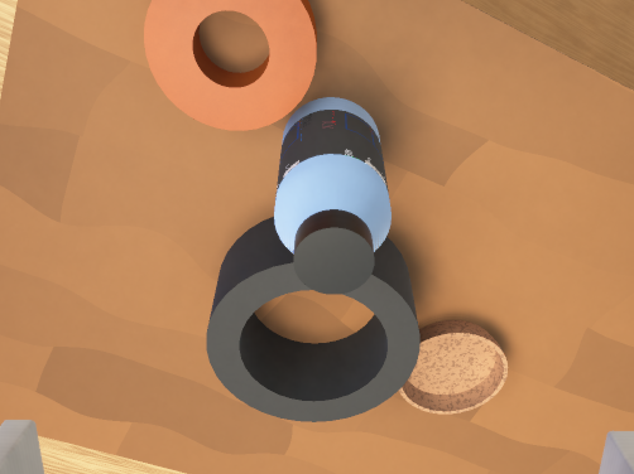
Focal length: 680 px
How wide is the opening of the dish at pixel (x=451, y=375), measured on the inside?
6 cm

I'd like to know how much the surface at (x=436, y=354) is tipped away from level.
0°

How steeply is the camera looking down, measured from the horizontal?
58°

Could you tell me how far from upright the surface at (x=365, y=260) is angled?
90°

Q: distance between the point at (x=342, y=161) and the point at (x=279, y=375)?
15 cm

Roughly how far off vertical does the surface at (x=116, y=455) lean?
84°

